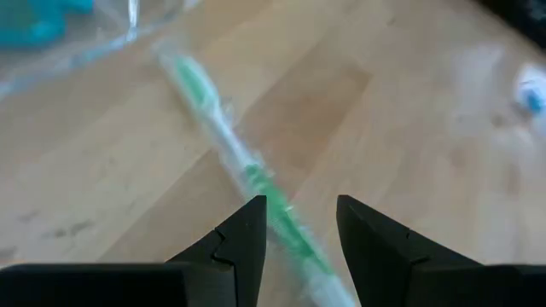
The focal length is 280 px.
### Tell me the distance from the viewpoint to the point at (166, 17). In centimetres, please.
17.0 centimetres.

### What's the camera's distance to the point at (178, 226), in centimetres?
11.8 centimetres.

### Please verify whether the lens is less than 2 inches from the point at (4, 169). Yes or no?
No.

